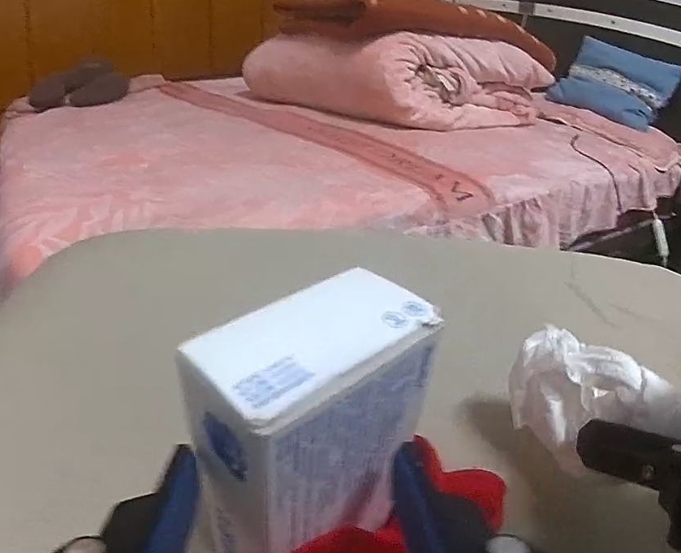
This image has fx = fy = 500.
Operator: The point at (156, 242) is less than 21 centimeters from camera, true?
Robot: No.
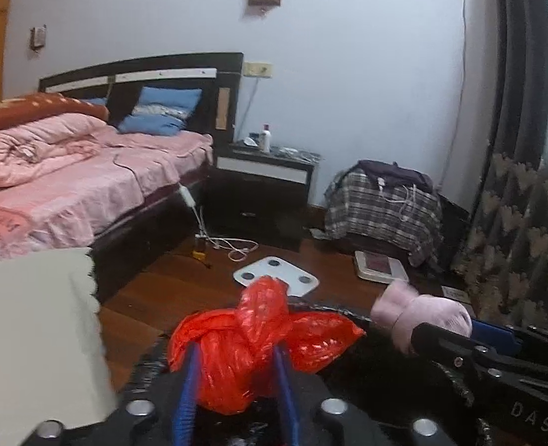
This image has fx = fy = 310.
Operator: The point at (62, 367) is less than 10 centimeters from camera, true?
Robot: No.
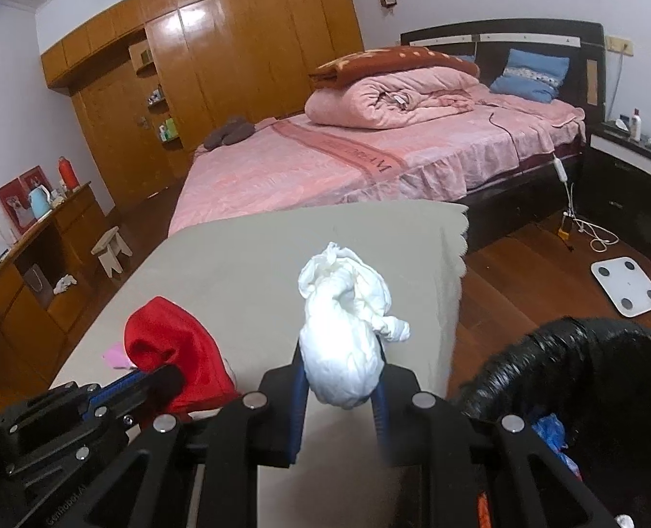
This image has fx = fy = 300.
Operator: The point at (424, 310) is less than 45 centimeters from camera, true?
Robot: Yes.
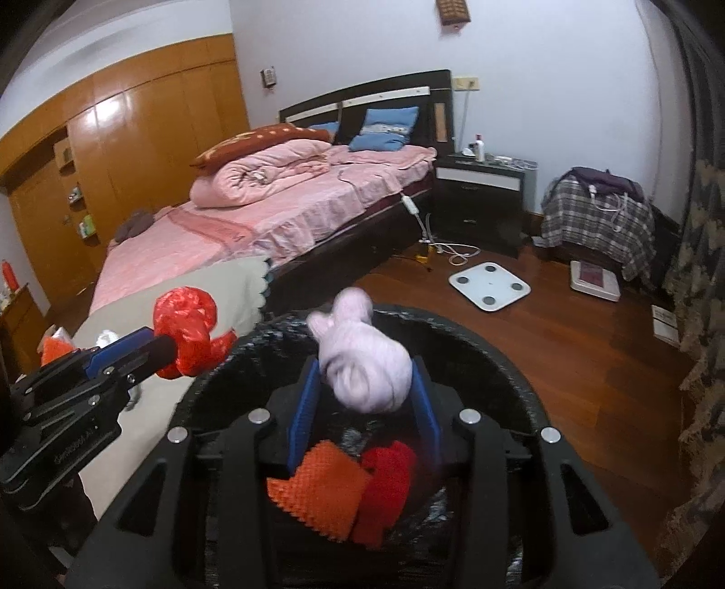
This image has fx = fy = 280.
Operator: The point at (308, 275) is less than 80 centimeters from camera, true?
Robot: No.
